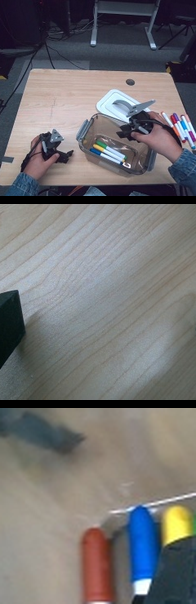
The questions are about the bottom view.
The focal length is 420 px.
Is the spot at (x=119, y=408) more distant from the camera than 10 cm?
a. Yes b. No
a
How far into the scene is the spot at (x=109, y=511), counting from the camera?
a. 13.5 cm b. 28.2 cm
b
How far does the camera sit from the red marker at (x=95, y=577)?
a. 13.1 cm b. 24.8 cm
b
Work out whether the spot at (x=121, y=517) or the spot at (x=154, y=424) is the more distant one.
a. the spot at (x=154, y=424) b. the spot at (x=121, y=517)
b
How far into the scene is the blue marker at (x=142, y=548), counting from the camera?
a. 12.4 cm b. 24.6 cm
b
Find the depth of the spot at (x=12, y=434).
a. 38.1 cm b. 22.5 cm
b
